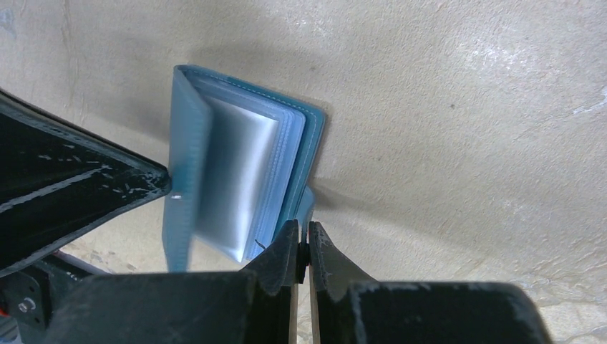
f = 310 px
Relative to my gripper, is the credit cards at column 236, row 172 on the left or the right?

My answer: left.

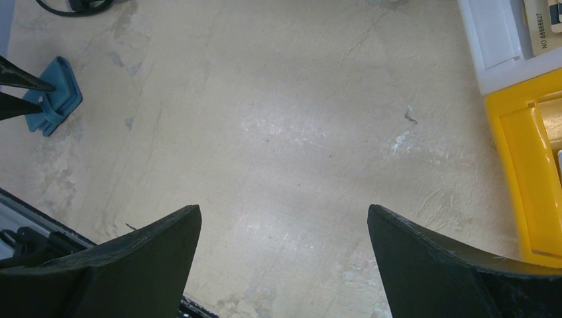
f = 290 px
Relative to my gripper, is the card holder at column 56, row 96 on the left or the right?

My answer: left.

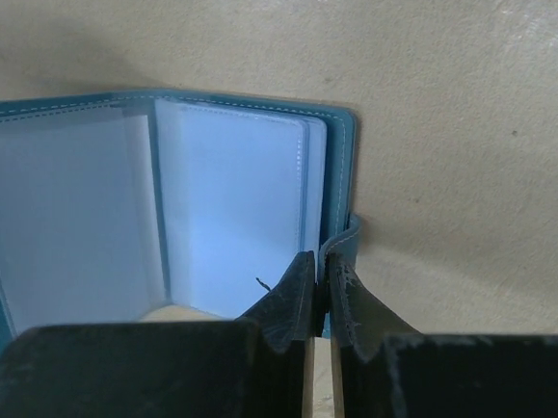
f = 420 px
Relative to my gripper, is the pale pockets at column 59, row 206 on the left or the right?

My answer: left.

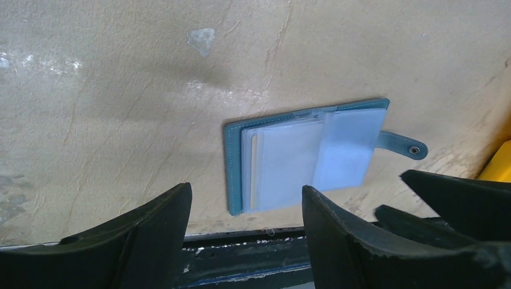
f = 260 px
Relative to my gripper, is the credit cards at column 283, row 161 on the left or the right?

My answer: right.

